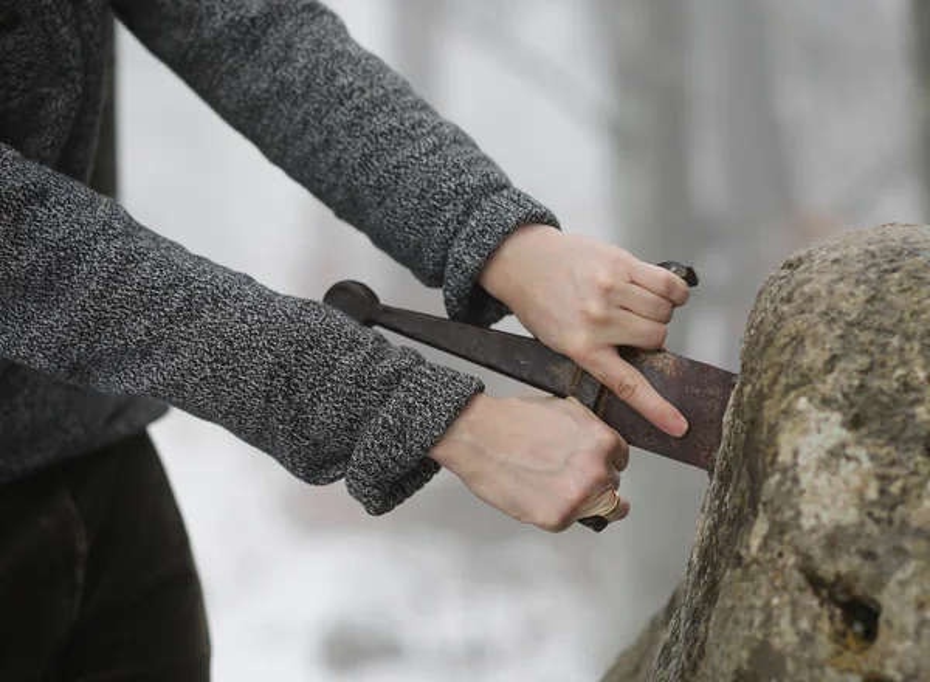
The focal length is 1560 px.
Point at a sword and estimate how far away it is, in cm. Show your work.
Pixel: (568, 374)
Edges: (326, 296), (723, 420)
Span in pixels = √((723 - 326)² + (420 - 296)²) = 416 px
Physical span ≈ 25.3 cm
Distance from the camera = focal length × physical span / span in pixels = 1560 × 25.3 / 416 = 94.9 cm
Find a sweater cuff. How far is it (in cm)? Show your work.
Pixel: (406, 437)
Edges: (361, 504), (451, 369)
Span in pixels = √((451 - 361)² + (504 - 369)²) = 162 px
Physical span ≈ 9.3 cm
Distance from the camera = focal length × physical span / span in pixels = 1560 × 9.3 / 162 = 89.6 cm
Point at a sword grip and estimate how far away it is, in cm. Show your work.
Pixel: (481, 344)
Edges: (323, 298), (599, 385)
Span in pixels = √((599 - 323)² + (385 - 298)²) = 289 px
Physical span ≈ 18.3 cm
Distance from the camera = focal length × physical span / span in pixels = 1560 × 18.3 / 289 = 98.8 cm
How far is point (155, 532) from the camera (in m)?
1.20
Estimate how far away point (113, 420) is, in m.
1.17
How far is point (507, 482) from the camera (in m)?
0.92
